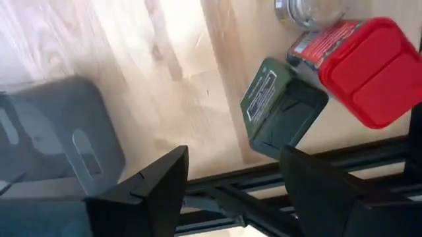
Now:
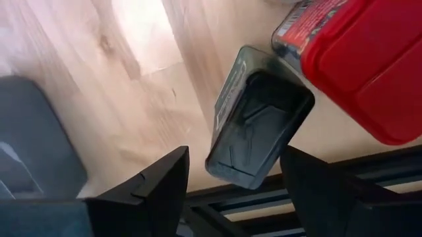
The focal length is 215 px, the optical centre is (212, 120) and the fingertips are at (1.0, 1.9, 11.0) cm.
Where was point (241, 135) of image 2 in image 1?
[279, 123]
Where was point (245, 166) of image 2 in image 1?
[280, 144]
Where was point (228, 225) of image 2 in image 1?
[252, 200]
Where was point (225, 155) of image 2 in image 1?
[267, 136]
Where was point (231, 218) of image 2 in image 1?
[257, 195]
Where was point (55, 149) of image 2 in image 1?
[102, 140]
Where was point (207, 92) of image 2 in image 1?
[233, 93]
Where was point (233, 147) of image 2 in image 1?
[273, 130]
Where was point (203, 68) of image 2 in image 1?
[233, 73]
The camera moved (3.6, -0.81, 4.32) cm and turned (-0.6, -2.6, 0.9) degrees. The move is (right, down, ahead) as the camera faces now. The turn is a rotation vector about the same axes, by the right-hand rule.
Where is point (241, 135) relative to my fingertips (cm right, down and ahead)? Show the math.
In image 1: (279, 123)
Lens distortion: small
Corrected for the turn = (279, 123) rotated by (0.6, 2.6, -0.9) degrees = (290, 120)
Disparity in x = 290 - 241 = 49 px
Pixels from centre = 290 - 212 = 78 px
Depth = (focal length * move right - pixels from centre * move ahead) / disparity = (215 * 3.6 - 78 * 4.32) / 49 = (774 - 336.96) / 49 = 437.04 / 49 = 8.9 cm
Right of the camera = (x - centre x) * depth / focal length = (241 - 212) * 8.9 / 215 = 1.2 cm
Down from the camera = (y - centre y) * depth / focal length = (135 - 120) * 8.9 / 215 = 0.6 cm
From the fingertips = (right, down, depth) - fingertips = (1.2, 0.6, 8.9) - (1.0, 1.9, 11.0) = (0.2, -1.3, -2.1) cm
Would the fingertips close on that exact spot? no
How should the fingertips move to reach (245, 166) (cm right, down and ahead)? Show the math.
In image 1: (280, 144)
Lens distortion: small
Corrected for the turn = (280, 144) rotated by (0.6, 2.6, -0.9) degrees = (291, 141)
Disparity in x = 291 - 245 = 46 px
Pixels from centre = 291 - 212 = 79 px
Depth = (focal length * move right - pixels from centre * move ahead) / disparity = (215 * 3.6 - 79 * 4.32) / 46 = (774 - 341.28) / 46 = 432.72 / 46 = 9.4 cm
Right of the camera = (x - centre x) * depth / focal length = (245 - 212) * 9.4 / 215 = 1.4 cm
Down from the camera = (y - centre y) * depth / focal length = (166 - 120) * 9.4 / 215 = 2.0 cm
From the fingertips = (right, down, depth) - fingertips = (1.4, 2.0, 9.4) - (1.0, 1.9, 11.0) = (0.4, 0.1, -1.6) cm
Would the fingertips close on that exact spot? yes
